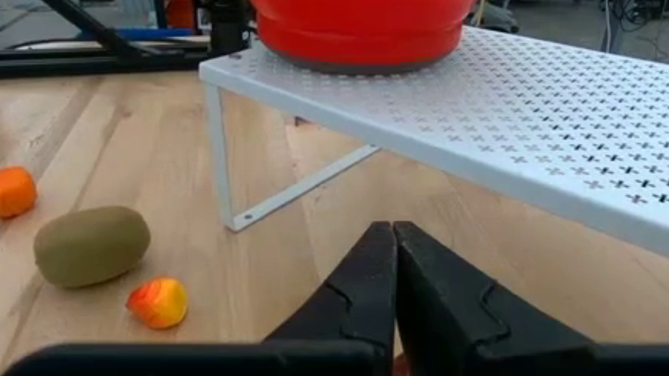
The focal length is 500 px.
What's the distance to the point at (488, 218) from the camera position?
about 0.414 m
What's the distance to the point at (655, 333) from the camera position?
about 0.309 m
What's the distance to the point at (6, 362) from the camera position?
about 0.288 m
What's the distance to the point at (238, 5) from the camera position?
about 0.698 m
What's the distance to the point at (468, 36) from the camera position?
about 0.384 m
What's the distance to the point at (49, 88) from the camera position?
about 0.656 m
